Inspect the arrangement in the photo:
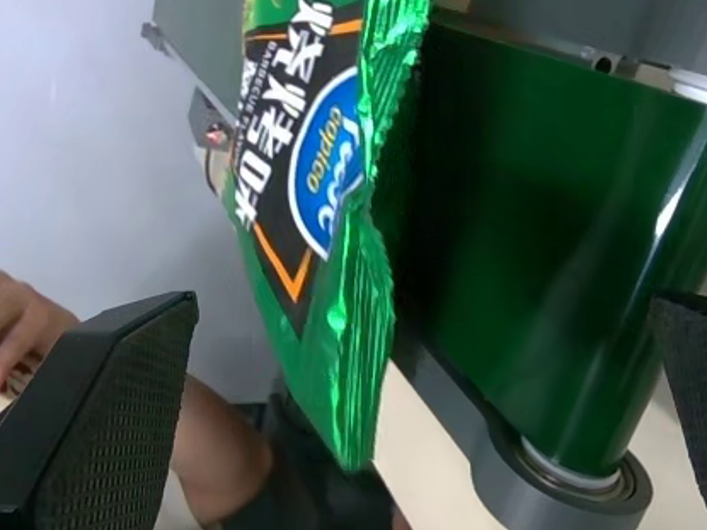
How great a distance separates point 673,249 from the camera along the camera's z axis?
102mm

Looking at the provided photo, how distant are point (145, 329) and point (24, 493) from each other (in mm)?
29

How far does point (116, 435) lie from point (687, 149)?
0.09m

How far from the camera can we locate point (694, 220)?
0.10 meters

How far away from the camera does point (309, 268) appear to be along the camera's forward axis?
0.514ft

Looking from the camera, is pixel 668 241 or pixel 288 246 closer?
pixel 668 241

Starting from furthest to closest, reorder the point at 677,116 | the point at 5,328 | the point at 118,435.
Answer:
the point at 5,328 > the point at 677,116 > the point at 118,435

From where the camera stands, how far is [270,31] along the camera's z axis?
0.602ft

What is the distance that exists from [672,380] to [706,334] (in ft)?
0.04

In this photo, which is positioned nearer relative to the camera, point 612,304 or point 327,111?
point 612,304

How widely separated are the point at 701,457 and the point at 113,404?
7.5 cm

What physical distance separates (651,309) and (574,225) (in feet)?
0.07

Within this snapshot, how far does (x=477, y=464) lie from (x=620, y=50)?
0.08 m

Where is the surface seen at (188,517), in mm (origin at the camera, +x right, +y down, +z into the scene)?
(-203, 310, 831)

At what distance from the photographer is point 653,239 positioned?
0.336 feet

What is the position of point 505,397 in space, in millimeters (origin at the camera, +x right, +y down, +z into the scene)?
(30, 26, 132)

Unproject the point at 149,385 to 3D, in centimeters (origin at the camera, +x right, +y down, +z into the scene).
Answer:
(-2.5, 1.5, 8.4)

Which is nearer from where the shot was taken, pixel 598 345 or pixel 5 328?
pixel 598 345

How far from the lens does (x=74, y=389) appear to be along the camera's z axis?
69 millimetres

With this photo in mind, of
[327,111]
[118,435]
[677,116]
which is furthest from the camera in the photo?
[327,111]

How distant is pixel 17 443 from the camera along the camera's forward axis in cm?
6.2

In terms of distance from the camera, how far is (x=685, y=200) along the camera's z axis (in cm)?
10.0

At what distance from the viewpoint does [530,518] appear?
0.407 feet
